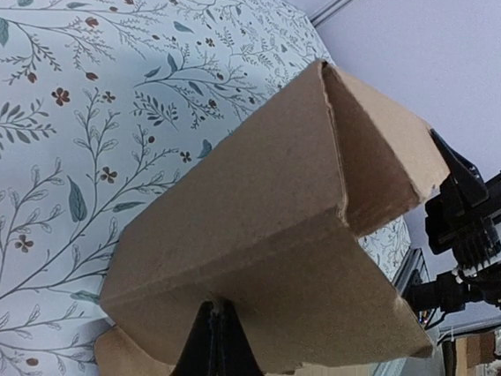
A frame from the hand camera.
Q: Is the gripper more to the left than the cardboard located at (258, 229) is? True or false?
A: True
